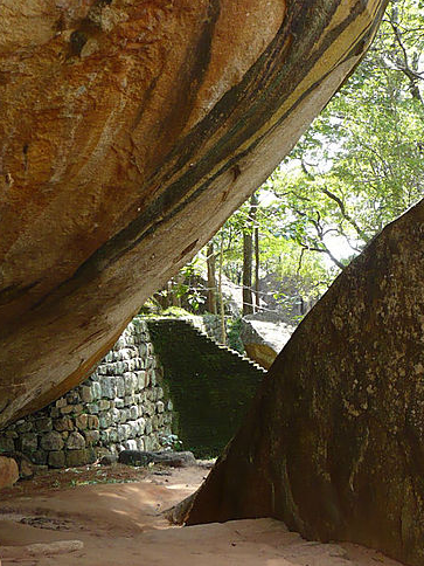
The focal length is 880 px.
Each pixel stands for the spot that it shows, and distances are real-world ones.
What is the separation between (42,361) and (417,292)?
421 centimetres

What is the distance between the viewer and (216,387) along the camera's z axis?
14.3 meters

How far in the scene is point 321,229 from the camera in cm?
1929

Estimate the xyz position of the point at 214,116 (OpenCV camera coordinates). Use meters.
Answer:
(0.01, -0.97, 5.15)

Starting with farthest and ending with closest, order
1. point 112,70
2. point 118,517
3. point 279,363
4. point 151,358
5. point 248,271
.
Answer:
point 248,271 > point 151,358 > point 118,517 > point 279,363 > point 112,70

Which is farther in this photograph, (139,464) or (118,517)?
(139,464)

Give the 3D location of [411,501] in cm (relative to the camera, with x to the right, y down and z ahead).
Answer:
(106, 116, 466)

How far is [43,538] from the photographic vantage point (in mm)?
5988

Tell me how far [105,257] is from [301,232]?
10.7 m

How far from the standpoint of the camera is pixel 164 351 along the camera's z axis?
47.1 ft

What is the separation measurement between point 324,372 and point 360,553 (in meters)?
1.11

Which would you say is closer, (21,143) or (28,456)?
(21,143)

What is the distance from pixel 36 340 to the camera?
7.31 meters

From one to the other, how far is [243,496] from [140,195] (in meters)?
2.28

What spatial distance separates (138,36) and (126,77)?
0.26 m

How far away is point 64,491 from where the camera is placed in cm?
912

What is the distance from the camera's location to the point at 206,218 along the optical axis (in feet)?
21.5

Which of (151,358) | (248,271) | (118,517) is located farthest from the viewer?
(248,271)

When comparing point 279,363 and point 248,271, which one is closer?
point 279,363

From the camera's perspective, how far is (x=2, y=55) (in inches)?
175

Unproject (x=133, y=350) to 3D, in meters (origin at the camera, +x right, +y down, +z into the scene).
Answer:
(-1.20, 1.03, 13.42)

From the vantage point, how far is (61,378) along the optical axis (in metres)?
9.67

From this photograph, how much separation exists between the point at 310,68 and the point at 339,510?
2647mm
